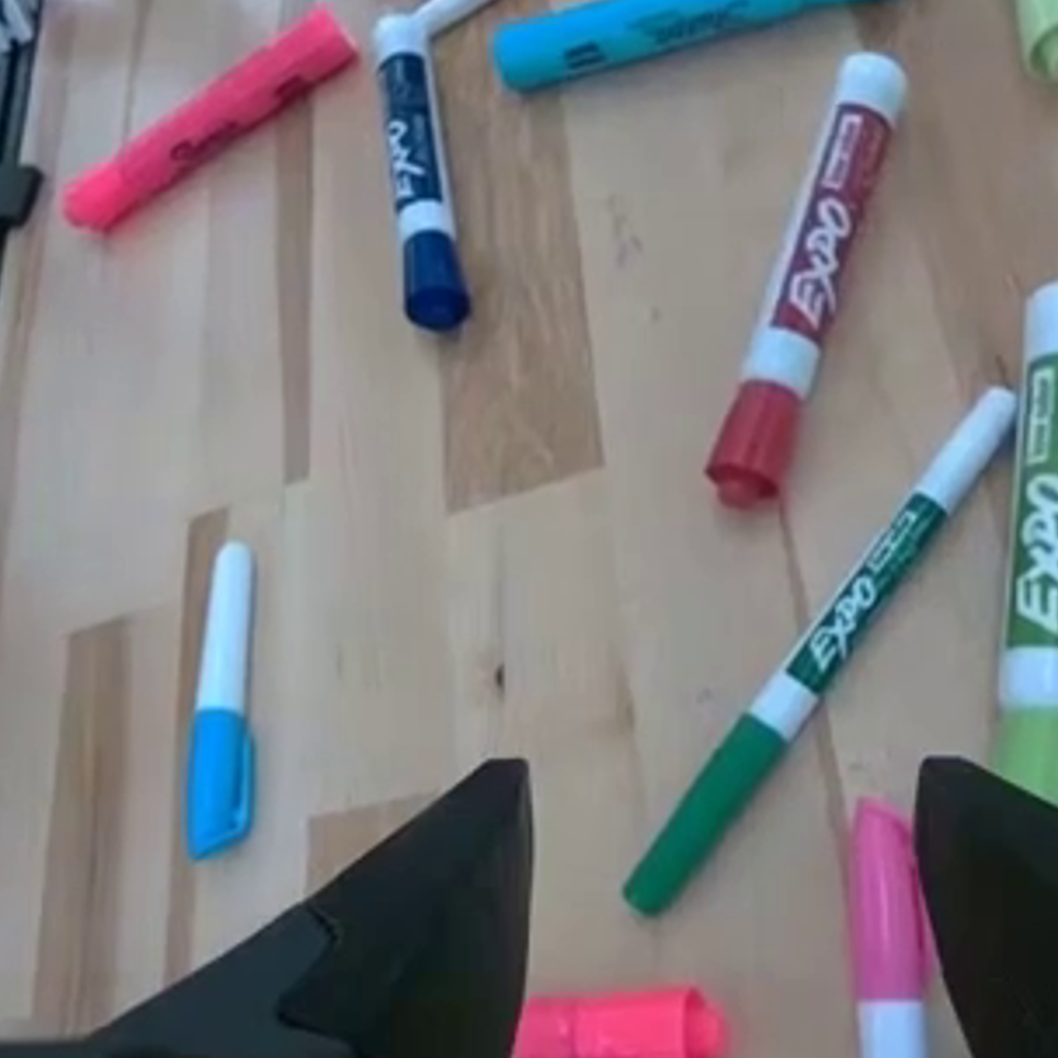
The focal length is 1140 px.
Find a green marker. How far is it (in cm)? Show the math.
Position in the image: (770, 722)
Endpoints: (638, 909), (1006, 389)
Apparent size = √((1006 - 638)² + (909 - 389)²) = 637 px
True size ≈ 13.4 cm
Distance from the camera = focal length × true size / apparent size = 1140 × 13.4 / 637 = 24.0 cm
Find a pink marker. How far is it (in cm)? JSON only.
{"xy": [308, 53], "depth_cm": 37.6}
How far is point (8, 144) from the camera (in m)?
0.454
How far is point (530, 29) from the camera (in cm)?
33.0
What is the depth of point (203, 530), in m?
0.330
